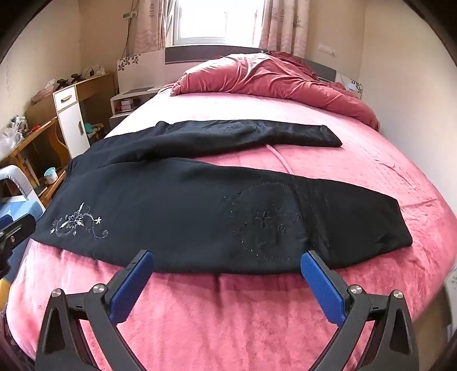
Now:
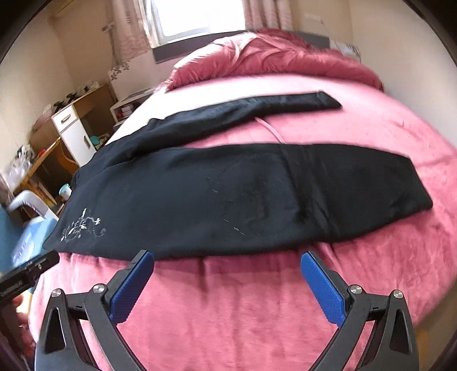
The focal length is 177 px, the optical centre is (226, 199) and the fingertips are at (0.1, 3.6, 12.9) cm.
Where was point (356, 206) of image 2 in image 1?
[350, 239]
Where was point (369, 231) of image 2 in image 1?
[359, 261]
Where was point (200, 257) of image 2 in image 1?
[215, 274]
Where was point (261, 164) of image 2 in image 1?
[274, 192]
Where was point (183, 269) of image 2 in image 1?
[198, 284]
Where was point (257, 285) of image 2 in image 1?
[268, 302]
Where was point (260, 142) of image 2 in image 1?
[271, 170]
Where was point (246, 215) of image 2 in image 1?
[259, 238]
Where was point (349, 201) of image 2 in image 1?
[345, 236]
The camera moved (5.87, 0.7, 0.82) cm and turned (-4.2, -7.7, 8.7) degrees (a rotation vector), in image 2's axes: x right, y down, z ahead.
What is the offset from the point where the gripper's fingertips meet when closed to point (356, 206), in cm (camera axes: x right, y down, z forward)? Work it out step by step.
In image 1: (350, 239)
Lens distortion: too large to triangulate
Depth by eye ≈ 19.4 cm
Right of the camera ≈ 17.8 cm
Down from the camera ≈ 0.9 cm
From the fingertips = (right, down, depth) - fingertips = (17.8, 0.9, 19.4) - (0.1, 3.6, 12.9) = (17.7, -2.7, 6.5) cm
Would the fingertips close on that exact spot? no
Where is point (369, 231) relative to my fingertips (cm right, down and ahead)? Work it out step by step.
In image 1: (359, 261)
Lens distortion: too large to triangulate
Depth by eye ≈ 17.4 cm
Right of the camera ≈ 18.9 cm
Down from the camera ≈ 4.2 cm
From the fingertips = (right, down, depth) - fingertips = (18.9, 4.2, 17.4) - (0.1, 3.6, 12.9) = (18.8, 0.6, 4.5) cm
Would the fingertips close on that exact spot? no
